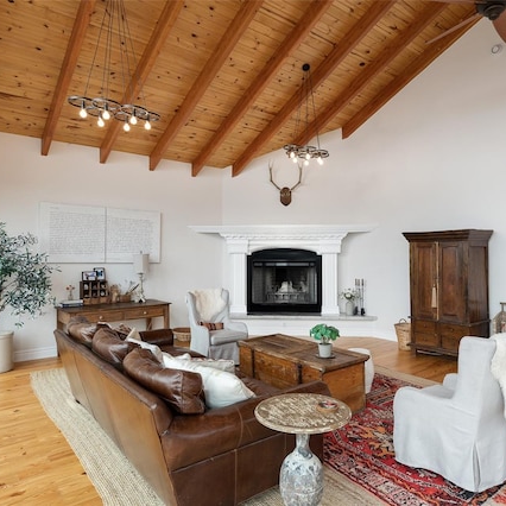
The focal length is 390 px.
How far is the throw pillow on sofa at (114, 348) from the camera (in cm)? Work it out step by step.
Edge pixels: (93, 335), (125, 356)
True span ≈ 27.1 cm
Span in the image = √((125 - 93)² + (356 - 335)²) = 38 px
Distance from the camera = focal length × true span / span in the image = 390 × 27.1 / 38 = 278.1 cm
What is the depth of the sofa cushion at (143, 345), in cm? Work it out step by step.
Edge pixels: (127, 334), (163, 357)
True span ≈ 30.1 cm
Span in the image = √((163 - 127)² + (357 - 334)²) = 43 px
Distance from the camera = focal length × true span / span in the image = 390 × 30.1 / 43 = 273.0 cm
